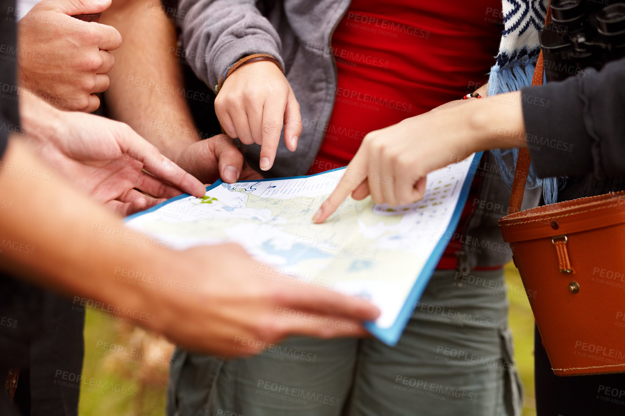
Checking: how far is the bag buckle near x=562, y=253 from my camera right now in m? Leave out the unit. Answer: 0.495
The bag buckle near x=562, y=253 to the folded map near x=331, y=245, how far in m? Leave out the unit. Answer: 0.234
Camera distance of the folded map near x=331, y=245 in m? Leave out the unit. Answer: 0.483
how much further is the spot at x=320, y=29 than the spot at x=213, y=343 from the cam
[m] Leave out the unit. Answer: 0.318
The spot at x=476, y=302 closer than 0.3 m to the lens? Reply YES or NO. Answer: NO
i need the depth for the spot at x=513, y=78
[m] Leave out the unit. Answer: 0.575
Say how far the spot at x=213, y=343 is from the spot at x=320, y=29. [m] Leave out the unit. Answer: 0.480
